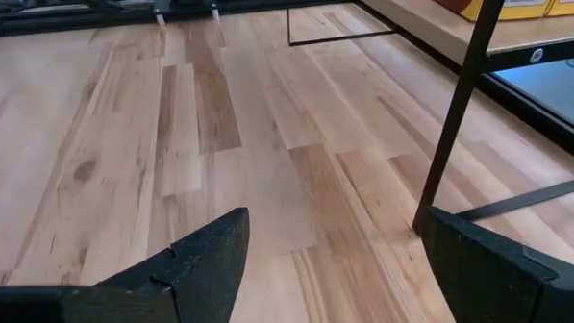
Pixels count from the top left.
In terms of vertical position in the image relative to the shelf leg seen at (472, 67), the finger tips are further down.
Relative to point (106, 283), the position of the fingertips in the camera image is higher.
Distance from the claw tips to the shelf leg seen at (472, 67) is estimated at 0.107 metres.
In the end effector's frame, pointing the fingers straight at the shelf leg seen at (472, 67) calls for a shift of 0.071 metres to the right and 0.047 metres up.
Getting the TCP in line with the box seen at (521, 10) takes 0.112 metres to the right and 0.077 metres up.
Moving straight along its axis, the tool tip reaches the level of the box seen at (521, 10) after 0.102 metres.
